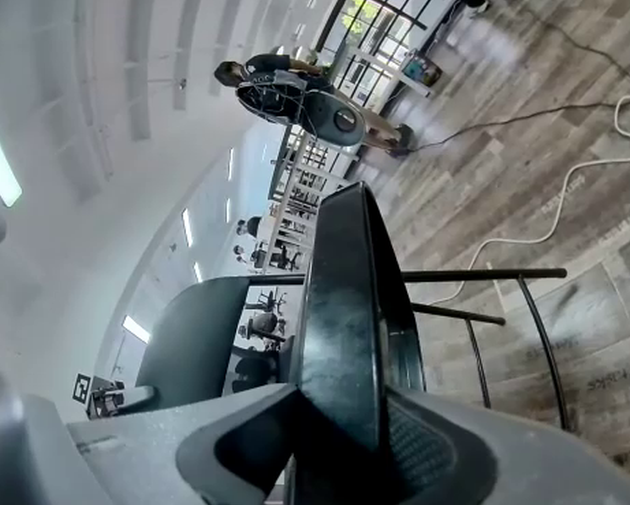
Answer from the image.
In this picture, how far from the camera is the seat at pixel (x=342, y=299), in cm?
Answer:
Roughly 10.7 cm from the viewpoint.
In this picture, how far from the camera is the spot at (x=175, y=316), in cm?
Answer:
Roughly 33.8 cm from the viewpoint.
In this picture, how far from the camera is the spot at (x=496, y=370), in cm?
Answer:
Roughly 41.0 cm from the viewpoint.
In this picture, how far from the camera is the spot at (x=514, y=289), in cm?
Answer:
Roughly 45.2 cm from the viewpoint.
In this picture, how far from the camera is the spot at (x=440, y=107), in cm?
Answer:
Roughly 109.7 cm from the viewpoint.
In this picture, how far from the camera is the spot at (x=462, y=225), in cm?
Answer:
Roughly 73.6 cm from the viewpoint.
